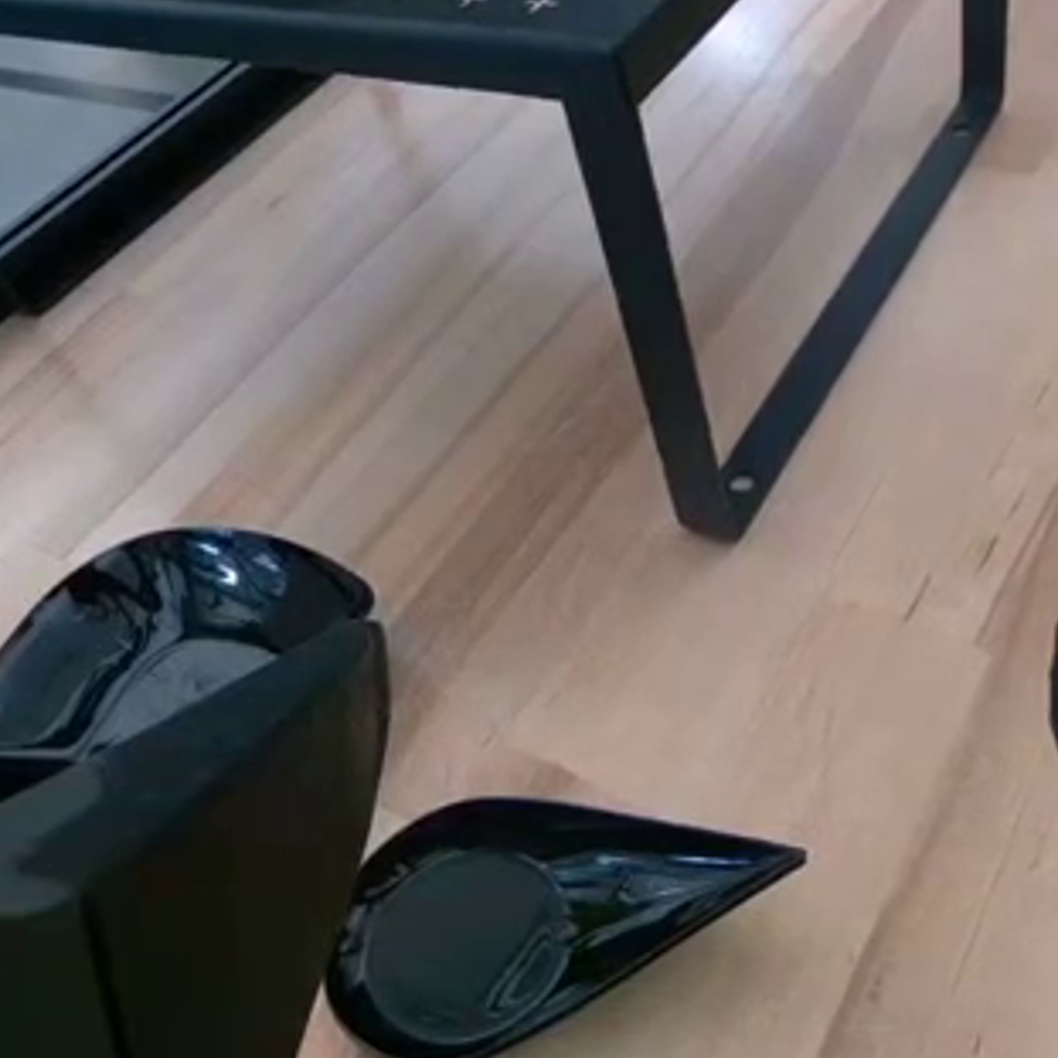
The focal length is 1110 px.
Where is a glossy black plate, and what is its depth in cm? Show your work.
Pixel: (529, 896)
Edges: (487, 801), (604, 989)
Size in pixels = √((604 - 487)² + (989 - 801)²) = 221 px
Actual size ≈ 4.6 cm
Distance = focal length × actual size / size in pixels = 1110 × 4.6 / 221 = 23.1 cm
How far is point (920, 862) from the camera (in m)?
0.22
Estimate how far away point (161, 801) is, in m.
0.07
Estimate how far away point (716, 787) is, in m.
0.24
